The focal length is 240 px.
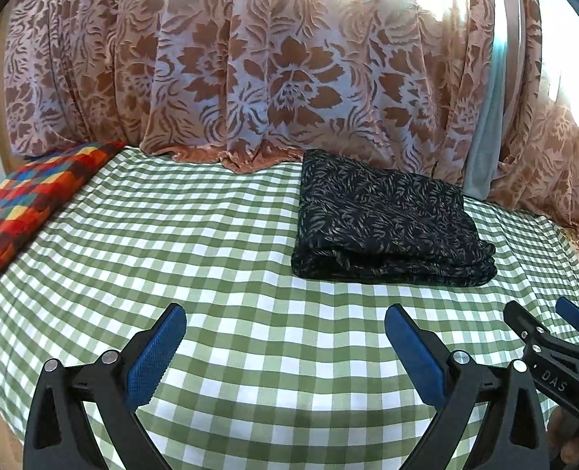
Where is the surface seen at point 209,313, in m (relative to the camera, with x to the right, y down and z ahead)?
(-0.072, 0.071, 0.204)

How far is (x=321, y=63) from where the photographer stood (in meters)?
0.341

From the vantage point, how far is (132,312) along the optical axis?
196 mm

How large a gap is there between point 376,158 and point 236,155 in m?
0.281

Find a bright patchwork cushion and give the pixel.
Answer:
(29, 208)

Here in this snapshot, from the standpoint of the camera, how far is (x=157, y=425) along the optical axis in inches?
4.62

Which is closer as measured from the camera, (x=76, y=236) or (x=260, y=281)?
(x=260, y=281)

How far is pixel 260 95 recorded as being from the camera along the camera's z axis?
0.360 m

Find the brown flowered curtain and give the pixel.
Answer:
(270, 78)

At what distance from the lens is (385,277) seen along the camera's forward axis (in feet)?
0.806

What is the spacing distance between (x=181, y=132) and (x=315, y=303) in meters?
0.432

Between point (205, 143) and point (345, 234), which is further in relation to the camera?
point (205, 143)

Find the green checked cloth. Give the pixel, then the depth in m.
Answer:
(215, 275), 0.238 m

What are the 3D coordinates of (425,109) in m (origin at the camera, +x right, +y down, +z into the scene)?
(0.248, -0.229, 0.351)

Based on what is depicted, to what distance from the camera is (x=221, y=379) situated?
0.158 m

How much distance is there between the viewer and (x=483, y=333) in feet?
0.640

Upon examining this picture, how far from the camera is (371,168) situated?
0.352 m

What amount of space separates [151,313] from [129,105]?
1.576 ft

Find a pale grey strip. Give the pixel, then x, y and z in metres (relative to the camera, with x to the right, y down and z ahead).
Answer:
(484, 141), at (0.392, -0.190, 0.348)

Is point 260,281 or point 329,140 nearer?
point 260,281

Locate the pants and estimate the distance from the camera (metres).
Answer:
[389, 222], 0.250 metres

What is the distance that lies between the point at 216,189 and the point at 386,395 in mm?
351
